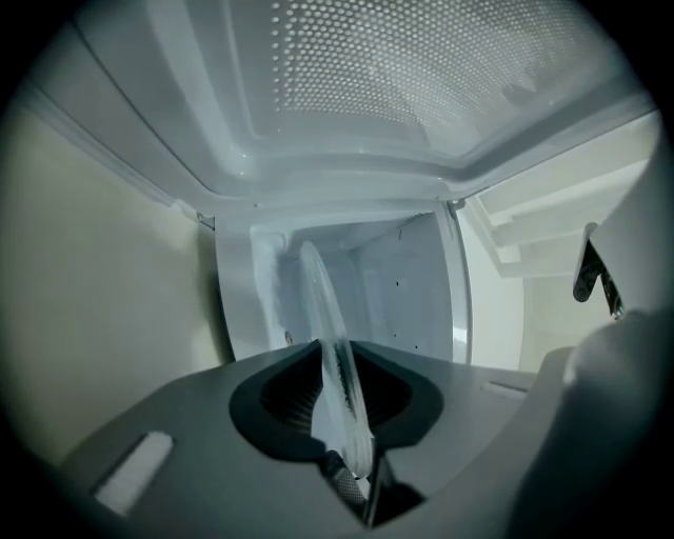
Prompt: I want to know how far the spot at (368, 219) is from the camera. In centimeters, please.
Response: 14.0 cm

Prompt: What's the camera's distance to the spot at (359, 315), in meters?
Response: 0.350 m

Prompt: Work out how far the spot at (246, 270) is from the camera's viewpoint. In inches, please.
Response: 4.0 in

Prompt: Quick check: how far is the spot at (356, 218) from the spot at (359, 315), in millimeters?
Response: 264 mm

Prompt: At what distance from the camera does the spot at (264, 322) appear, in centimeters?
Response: 10.3 cm

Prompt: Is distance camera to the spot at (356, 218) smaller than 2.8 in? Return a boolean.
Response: false

